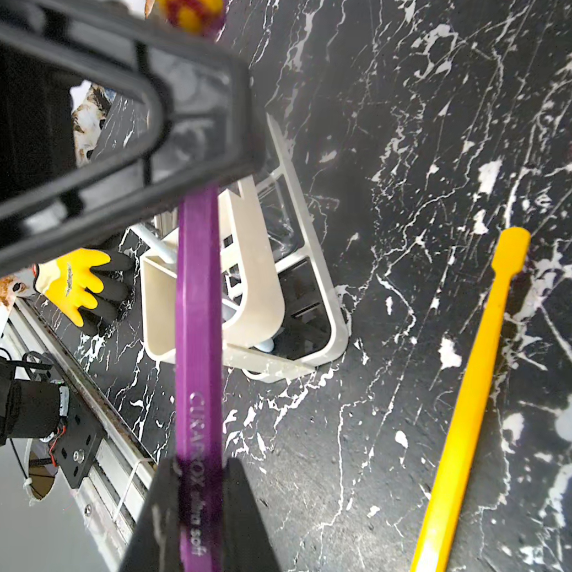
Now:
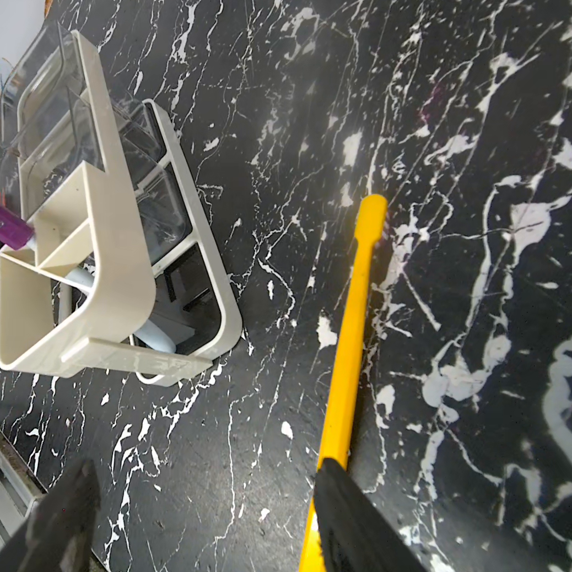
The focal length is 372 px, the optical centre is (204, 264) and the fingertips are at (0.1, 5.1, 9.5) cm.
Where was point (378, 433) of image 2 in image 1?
[502, 456]
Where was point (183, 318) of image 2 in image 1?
[289, 323]
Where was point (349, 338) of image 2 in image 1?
[480, 368]
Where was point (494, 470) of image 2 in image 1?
out of view
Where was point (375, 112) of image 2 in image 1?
[519, 140]
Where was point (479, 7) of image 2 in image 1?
out of view
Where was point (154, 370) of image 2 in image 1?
[261, 368]
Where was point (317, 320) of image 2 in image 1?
[439, 341]
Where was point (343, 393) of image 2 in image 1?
[469, 419]
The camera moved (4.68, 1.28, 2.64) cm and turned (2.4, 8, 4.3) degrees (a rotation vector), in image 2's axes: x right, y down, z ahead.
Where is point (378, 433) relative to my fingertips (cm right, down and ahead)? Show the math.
In image 1: (502, 456)
Lens distortion: small
Corrected for the turn = (502, 456) rotated by (-2.4, -8, -4.3) degrees = (442, 437)
Shift in x = 442 − 378 = 64 px
Pixels from centre = 442 − 204 = 238 px
Depth = (focal length × move right − pixels from centre × move ahead) / shift = (372 × 4.68 − 238 × 2.64) / 64 = (1740.96 − 628.32) / 64 = 1112.64 / 64 = 17.4 cm
Right of the camera ≈ 8.1 cm
Down from the camera ≈ 7.4 cm
From the fingertips = (right, down, depth) − fingertips = (8.1, 7.4, 17.4) − (0.1, 5.1, 9.5) = (8.0, 2.3, 7.9) cm
Would closing now pinch that exact spot? no
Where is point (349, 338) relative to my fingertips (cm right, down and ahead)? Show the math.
In image 1: (480, 368)
Lens distortion: small
Corrected for the turn = (480, 368) rotated by (-2.4, -8, -4.3) degrees = (416, 357)
Shift in x = 416 − 349 = 67 px
Pixels from centre = 416 − 204 = 212 px
Depth = (focal length × move right − pixels from centre × move ahead) / shift = (372 × 4.68 − 212 × 2.64) / 67 = (1740.96 − 559.68) / 67 = 1181.28 / 67 = 17.6 cm
Right of the camera ≈ 6.9 cm
Down from the camera ≈ 3.3 cm
From the fingertips = (right, down, depth) − fingertips = (6.9, 3.3, 17.6) − (0.1, 5.1, 9.5) = (6.8, -1.8, 8.1) cm
Would closing now pinch that exact spot? no
